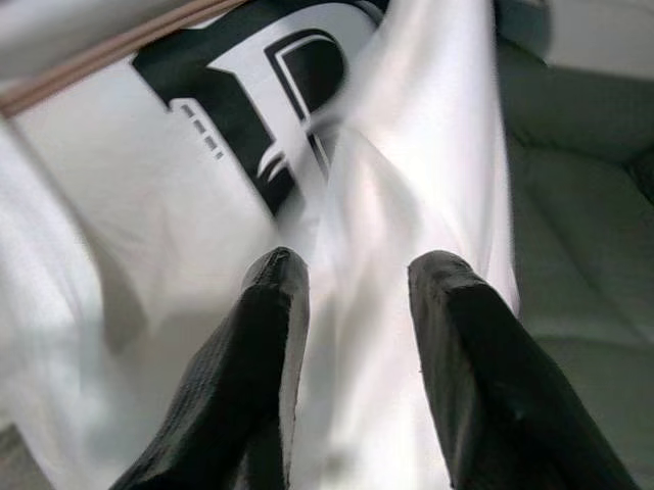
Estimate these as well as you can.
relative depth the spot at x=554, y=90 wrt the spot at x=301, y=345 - 83.5 centimeters
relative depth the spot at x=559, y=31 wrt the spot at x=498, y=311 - 82.0 centimeters
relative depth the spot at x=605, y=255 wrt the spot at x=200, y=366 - 74.5 centimeters
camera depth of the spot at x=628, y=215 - 85.1 centimeters
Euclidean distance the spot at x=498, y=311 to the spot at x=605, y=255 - 89.7 centimeters
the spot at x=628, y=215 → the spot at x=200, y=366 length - 101.9 centimeters
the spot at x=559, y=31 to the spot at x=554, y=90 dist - 12.3 centimeters
